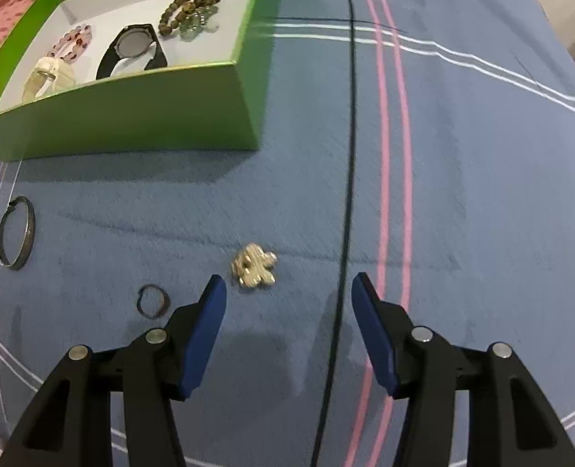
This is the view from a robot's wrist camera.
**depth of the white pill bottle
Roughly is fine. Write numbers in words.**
No white pill bottle in view.

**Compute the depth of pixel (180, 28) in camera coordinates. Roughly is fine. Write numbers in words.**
Eighteen centimetres.

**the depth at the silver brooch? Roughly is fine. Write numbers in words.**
Fourteen centimetres.

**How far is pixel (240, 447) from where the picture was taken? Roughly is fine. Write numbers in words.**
Thirteen centimetres.

